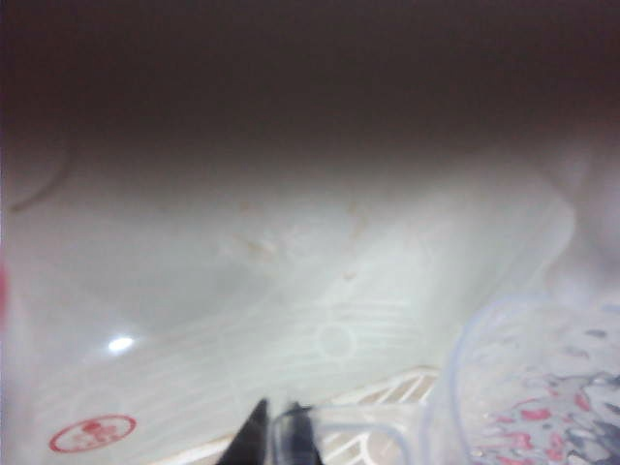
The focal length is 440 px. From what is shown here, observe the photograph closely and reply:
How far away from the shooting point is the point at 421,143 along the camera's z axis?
11.1 cm

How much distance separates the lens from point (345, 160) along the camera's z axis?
0.10 meters
